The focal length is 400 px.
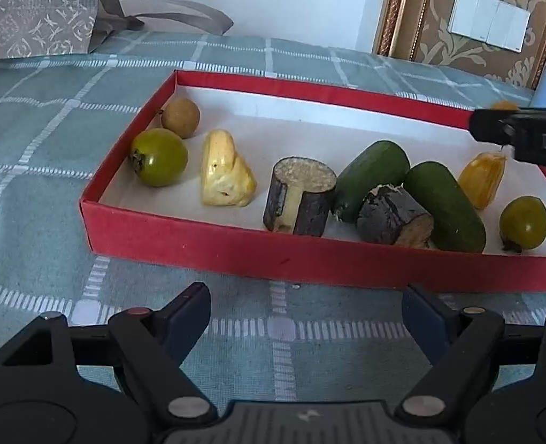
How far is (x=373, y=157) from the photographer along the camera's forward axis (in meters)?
0.236

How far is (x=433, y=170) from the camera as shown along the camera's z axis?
23.5 centimetres

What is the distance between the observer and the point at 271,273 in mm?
190

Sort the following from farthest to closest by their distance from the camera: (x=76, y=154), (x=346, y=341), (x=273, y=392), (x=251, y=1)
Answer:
(x=251, y=1) → (x=76, y=154) → (x=346, y=341) → (x=273, y=392)

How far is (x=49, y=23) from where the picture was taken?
0.374 m

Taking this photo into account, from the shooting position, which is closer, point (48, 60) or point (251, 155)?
point (251, 155)

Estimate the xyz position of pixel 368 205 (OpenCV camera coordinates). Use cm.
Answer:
(5.0, -0.8, 20.7)

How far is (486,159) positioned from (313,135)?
0.136m

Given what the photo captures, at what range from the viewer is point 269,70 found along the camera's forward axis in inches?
17.05

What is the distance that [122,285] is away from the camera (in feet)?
0.594

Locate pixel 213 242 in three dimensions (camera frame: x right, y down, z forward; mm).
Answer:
(-26, 9, 176)

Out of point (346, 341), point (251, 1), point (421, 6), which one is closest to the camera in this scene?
point (346, 341)

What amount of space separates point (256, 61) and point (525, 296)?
388mm

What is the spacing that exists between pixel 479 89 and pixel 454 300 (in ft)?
1.467

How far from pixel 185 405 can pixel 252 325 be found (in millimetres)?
112

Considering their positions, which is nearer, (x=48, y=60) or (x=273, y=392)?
(x=273, y=392)

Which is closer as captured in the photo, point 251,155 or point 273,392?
point 273,392

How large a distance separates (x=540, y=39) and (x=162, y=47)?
0.714 metres

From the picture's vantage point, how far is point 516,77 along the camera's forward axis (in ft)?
2.191

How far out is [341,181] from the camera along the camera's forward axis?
0.230 metres

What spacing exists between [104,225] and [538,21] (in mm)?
830

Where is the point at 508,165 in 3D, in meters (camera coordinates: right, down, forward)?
(0.216, -0.050, 0.320)

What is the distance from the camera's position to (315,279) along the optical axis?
191 millimetres
